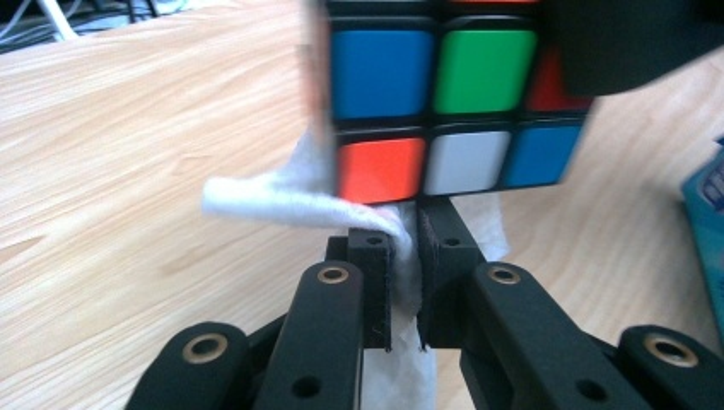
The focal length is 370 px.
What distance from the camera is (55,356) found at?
13.7cm

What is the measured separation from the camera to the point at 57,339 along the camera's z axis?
141mm

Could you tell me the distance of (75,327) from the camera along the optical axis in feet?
0.47

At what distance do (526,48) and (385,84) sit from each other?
0.03 m

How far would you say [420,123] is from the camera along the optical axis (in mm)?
69

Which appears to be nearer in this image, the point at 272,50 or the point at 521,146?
the point at 521,146

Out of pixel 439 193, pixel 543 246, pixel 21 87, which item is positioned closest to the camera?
pixel 439 193

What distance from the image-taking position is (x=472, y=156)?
0.08 metres

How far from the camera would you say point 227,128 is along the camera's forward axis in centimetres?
22.8

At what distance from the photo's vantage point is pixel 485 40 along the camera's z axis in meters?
0.06

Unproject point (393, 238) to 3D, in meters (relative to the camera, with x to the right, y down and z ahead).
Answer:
(0.007, 0.007, 0.085)

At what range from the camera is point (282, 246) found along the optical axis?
6.84 inches

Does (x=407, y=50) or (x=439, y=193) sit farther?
(x=439, y=193)

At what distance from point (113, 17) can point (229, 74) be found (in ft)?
5.90

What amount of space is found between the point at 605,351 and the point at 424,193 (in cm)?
4.3

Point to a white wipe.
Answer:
[291,193]

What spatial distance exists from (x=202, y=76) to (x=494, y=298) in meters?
0.27

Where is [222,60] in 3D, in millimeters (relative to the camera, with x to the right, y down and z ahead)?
(-106, -111, 281)
